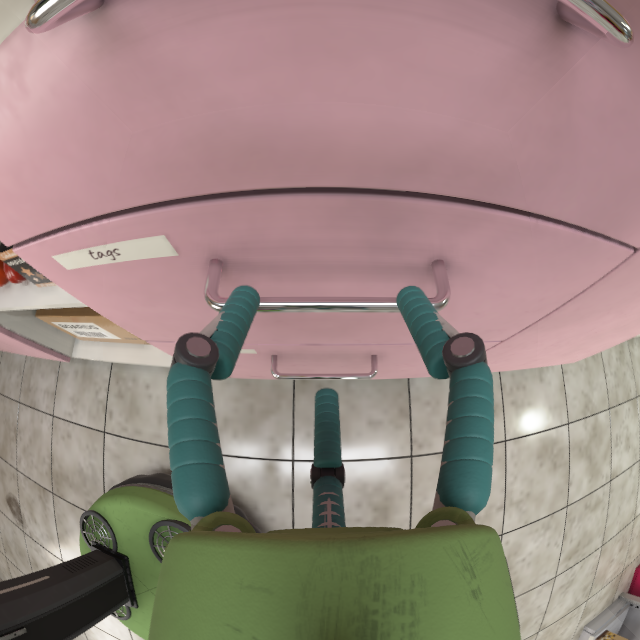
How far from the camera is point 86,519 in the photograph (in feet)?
1.291

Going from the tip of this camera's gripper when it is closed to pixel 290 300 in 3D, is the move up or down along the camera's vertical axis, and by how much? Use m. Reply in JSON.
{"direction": "up", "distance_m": 0.024}

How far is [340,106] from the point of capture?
0.084m

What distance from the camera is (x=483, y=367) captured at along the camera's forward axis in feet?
0.230

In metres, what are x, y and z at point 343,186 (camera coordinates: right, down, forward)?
(0.012, -0.066, 0.125)

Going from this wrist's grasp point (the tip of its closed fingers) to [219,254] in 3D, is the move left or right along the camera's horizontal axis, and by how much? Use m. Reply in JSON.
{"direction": "left", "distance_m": 0.073}

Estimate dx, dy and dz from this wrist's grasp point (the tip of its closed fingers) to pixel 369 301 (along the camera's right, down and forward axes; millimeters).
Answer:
(27, -24, 41)

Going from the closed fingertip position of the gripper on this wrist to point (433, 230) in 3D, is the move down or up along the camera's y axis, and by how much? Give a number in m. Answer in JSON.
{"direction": "up", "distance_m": 0.067}

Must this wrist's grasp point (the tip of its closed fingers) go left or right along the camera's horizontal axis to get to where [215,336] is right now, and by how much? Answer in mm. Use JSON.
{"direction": "left", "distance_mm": 38}

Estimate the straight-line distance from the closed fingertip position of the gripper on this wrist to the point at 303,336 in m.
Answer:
0.218

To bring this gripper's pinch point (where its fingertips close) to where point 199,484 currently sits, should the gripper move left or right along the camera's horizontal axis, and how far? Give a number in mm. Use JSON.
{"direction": "left", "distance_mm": 30}

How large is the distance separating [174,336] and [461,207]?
0.370m

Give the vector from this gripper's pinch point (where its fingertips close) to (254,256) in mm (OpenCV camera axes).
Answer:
(-48, -55, 53)

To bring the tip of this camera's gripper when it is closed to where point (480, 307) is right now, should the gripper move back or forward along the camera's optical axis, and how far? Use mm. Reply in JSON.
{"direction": "forward", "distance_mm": 129}

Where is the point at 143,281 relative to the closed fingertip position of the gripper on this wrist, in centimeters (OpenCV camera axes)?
(-15.8, -4.6, 7.8)

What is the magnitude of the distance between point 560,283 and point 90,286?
46.5cm

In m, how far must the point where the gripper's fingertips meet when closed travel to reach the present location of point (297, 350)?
0.284

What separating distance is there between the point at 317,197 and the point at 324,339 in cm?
24.1

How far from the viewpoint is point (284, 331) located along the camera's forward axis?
328mm

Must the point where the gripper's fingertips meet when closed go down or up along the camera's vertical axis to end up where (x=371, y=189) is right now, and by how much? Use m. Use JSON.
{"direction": "up", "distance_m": 0.081}
